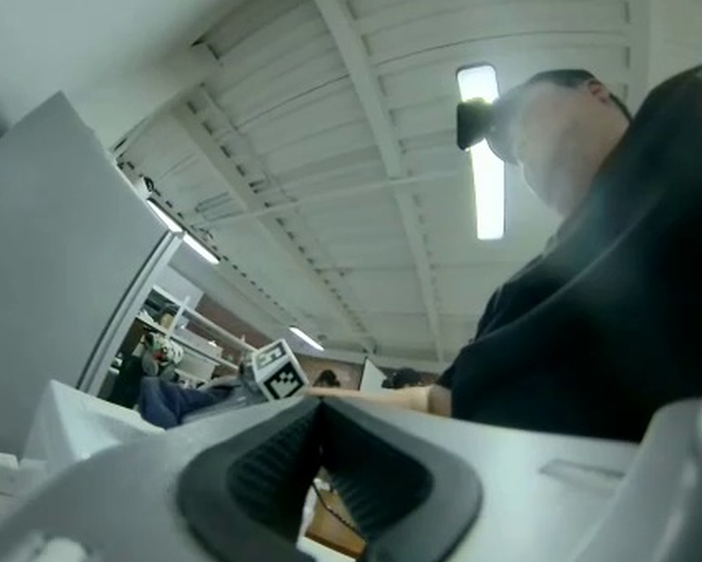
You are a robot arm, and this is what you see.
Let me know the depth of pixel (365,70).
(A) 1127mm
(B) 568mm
(A)
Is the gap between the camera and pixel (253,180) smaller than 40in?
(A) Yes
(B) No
(B)
